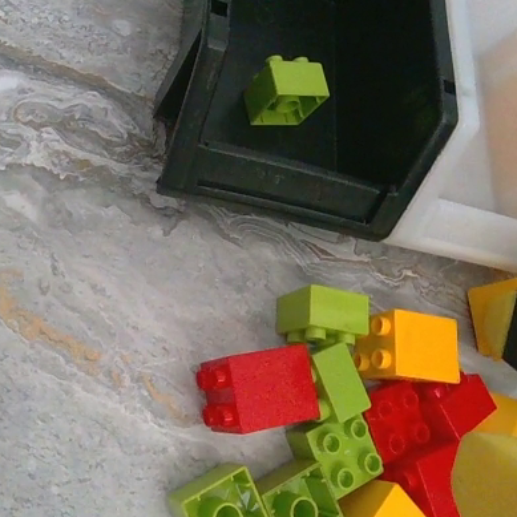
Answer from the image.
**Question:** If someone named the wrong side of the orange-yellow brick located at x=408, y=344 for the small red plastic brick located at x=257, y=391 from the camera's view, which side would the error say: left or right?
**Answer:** right

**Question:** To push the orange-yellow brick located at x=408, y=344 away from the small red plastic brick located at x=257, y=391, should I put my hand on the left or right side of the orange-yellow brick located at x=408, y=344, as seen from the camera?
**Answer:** left

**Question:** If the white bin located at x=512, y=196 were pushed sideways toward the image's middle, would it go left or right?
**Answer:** left

